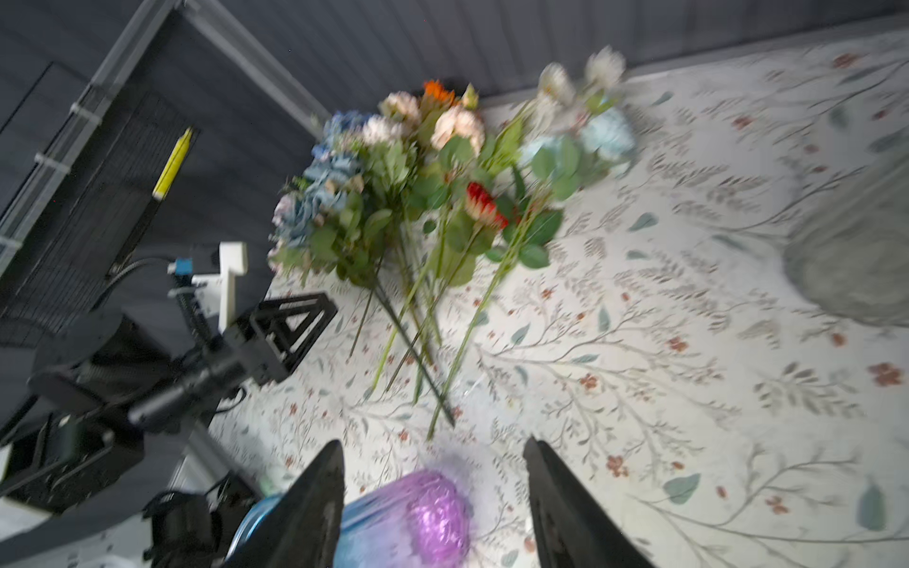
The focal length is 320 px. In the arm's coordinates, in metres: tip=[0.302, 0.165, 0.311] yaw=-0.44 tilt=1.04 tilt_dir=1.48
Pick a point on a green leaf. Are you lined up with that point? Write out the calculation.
Green leaf: pixel (680, 488)
Where the gripper would land if lowered vertically: (582, 452)
Gap right in the picture ~ 0.075 m
Gap up in the picture ~ -0.026 m
Picture right, in the arm's axes = (cos(yaw), sin(yaw)) = (cos(-0.44), sin(-0.44)) = (0.905, -0.426)
Picture up, in the arm's axes = (-sin(yaw), cos(yaw)) = (0.426, 0.905)
Move = gap right * picture right + gap up * picture up = 0.075 * (0.905, -0.426) + (-0.026) * (0.426, 0.905) = (0.057, -0.055) m
Goal = tip + move = (0.302, 0.165) + (0.057, -0.055) = (0.359, 0.110) m
Distance to move = sqrt(0.057**2 + (-0.055)**2) = 0.079 m
Lined up (within 0.02 m)? 0.079 >= 0.02, so no
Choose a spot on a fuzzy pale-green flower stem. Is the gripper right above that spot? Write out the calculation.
Fuzzy pale-green flower stem: pixel (535, 208)
Where the gripper would land if lowered vertically: (582, 452)
Gap right in the picture ~ -0.001 m
Gap up in the picture ~ 0.275 m
Picture right, in the arm's axes = (cos(yaw), sin(yaw)) = (cos(-0.44), sin(-0.44)) = (0.905, -0.426)
Picture up, in the arm's axes = (-sin(yaw), cos(yaw)) = (0.426, 0.905)
Move = gap right * picture right + gap up * picture up = -0.001 * (0.905, -0.426) + 0.275 * (0.426, 0.905) = (0.116, 0.249) m
Goal = tip + move = (0.302, 0.165) + (0.116, 0.249) = (0.418, 0.414) m
Distance to move = sqrt(0.116**2 + 0.249**2) = 0.275 m
Lined up (within 0.02 m)? 0.275 >= 0.02, so no
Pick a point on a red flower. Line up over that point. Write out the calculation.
Red flower: pixel (481, 209)
Where the gripper would land if lowered vertically: (582, 452)
Gap right in the picture ~ -0.064 m
Gap up in the picture ~ 0.273 m
Picture right, in the arm's axes = (cos(yaw), sin(yaw)) = (cos(-0.44), sin(-0.44)) = (0.905, -0.426)
Picture up, in the arm's axes = (-sin(yaw), cos(yaw)) = (0.426, 0.905)
Move = gap right * picture right + gap up * picture up = -0.064 * (0.905, -0.426) + 0.273 * (0.426, 0.905) = (0.058, 0.274) m
Goal = tip + move = (0.302, 0.165) + (0.058, 0.274) = (0.360, 0.439) m
Distance to move = sqrt(0.058**2 + 0.274**2) = 0.280 m
Already lined up (within 0.02 m)? 0.280 >= 0.02, so no
